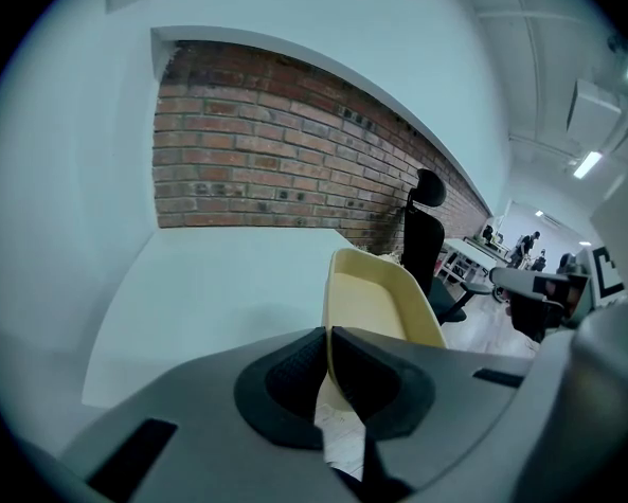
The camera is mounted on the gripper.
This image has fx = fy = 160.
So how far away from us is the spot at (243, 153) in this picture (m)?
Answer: 0.504
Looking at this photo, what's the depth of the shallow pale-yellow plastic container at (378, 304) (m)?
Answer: 0.179
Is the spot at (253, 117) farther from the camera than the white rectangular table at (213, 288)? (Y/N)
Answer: Y.
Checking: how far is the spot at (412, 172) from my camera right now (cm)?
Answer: 89.1
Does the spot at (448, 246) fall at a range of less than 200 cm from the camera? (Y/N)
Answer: Y.
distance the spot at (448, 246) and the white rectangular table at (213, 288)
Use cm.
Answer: 190.2
